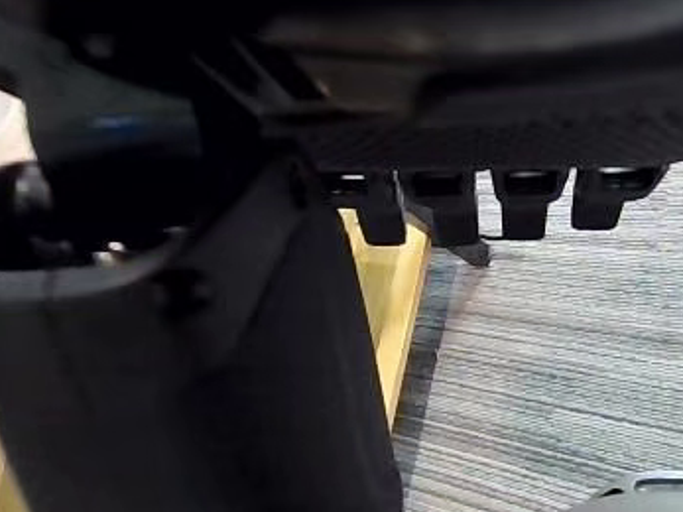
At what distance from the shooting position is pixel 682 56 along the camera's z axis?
0.05m

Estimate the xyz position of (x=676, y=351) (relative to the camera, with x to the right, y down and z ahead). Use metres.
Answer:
(0.320, 0.089, 0.517)

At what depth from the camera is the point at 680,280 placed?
0.53 m

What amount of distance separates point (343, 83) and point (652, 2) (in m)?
0.03

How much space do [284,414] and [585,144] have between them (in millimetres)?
42

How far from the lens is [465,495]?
23.92 inches

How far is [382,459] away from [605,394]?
55.9 cm

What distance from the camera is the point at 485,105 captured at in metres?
0.06

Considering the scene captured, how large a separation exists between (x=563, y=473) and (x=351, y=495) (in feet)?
1.89

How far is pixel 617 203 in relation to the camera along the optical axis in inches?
4.21

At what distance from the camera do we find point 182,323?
4.6 cm

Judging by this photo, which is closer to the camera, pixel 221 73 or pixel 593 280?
pixel 221 73

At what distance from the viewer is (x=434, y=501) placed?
629 mm

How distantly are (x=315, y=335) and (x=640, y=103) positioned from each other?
37 millimetres

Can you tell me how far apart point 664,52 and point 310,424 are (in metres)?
0.04

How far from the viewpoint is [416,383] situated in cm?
68.5

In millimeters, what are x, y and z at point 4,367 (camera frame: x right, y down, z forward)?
(-23, 8, 45)

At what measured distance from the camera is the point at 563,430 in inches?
22.13

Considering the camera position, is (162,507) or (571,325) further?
(571,325)

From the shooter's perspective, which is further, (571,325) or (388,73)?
(571,325)

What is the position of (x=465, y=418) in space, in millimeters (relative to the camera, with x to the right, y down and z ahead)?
(136, 181, 633)
